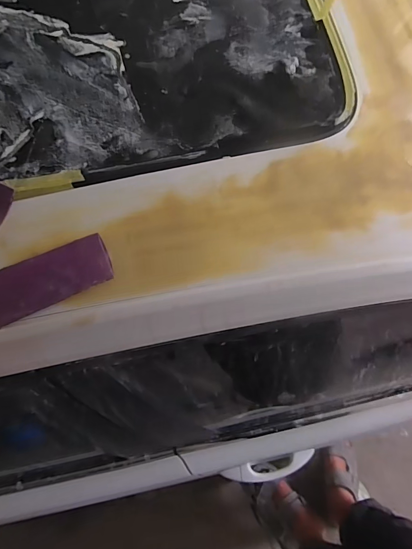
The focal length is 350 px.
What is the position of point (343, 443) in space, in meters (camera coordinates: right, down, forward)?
(0.427, 0.520, 1.155)

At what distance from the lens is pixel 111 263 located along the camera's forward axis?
0.363 metres

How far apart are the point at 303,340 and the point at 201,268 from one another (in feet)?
0.620

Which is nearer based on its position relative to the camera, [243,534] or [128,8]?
[128,8]

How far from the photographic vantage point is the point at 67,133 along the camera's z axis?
1.314 feet

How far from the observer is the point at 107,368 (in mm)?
424

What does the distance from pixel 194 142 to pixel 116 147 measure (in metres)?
0.092

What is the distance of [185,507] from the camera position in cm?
168.4

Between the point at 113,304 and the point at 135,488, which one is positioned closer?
the point at 113,304

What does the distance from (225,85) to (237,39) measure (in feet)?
0.255

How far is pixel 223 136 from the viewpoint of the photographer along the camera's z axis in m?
0.406

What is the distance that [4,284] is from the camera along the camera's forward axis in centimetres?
36.2

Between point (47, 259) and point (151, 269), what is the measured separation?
10.9cm

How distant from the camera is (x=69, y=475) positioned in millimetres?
737

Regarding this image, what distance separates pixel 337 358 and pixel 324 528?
848 mm

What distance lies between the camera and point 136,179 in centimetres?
39.4

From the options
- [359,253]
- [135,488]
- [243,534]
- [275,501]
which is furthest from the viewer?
[243,534]

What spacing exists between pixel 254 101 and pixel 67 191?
0.818ft

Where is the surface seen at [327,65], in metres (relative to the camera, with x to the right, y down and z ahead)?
(0.160, -0.277, 0.442)

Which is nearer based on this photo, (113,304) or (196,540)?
(113,304)

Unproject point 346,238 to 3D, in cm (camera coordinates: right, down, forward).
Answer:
(16.0, -4.3, 40.1)

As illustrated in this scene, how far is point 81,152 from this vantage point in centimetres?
39.6

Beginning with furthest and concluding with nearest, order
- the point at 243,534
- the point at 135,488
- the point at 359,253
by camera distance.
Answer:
the point at 243,534
the point at 135,488
the point at 359,253
